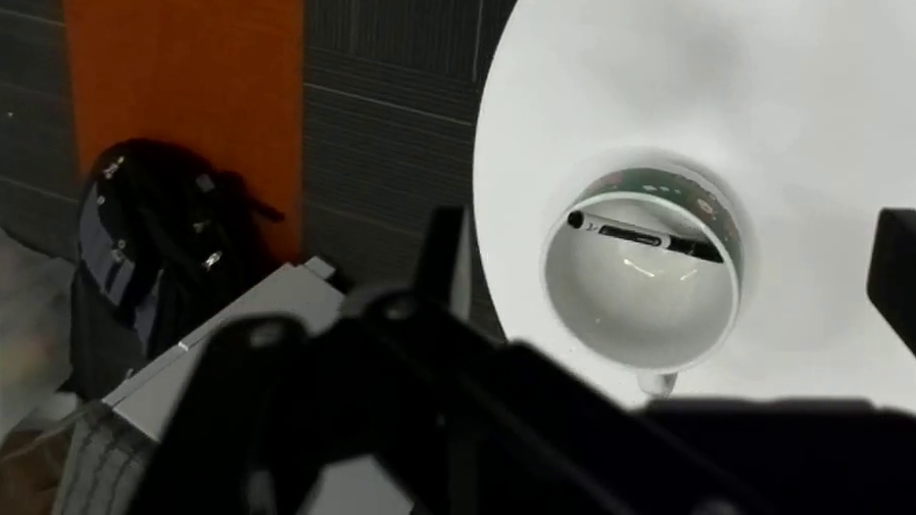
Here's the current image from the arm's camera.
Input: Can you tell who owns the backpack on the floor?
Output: No, I can't tell who owns it from this photo.
Input: Would the mug at pixel (643, 299) go between two walls 0.072 m apart? Write 1 for yes and 0 for no.
Output: 0
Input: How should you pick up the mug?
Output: Gently, by its handle or rim, keeping it upright.
Input: Could you figure out which of the table at pixel (848, 34) and the dark backpack at pixel (158, 249) is farther away?
Output: dark backpack
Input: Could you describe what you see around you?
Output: I'm looking down at a white table with a rounded edge, where a mug with a patterned outside holds a marker or pen. Below, a black backpack sits on a dark floor with an orange strip, next to some pale boxy items. Dark parts, probably of my gripper, block some of the lower view.
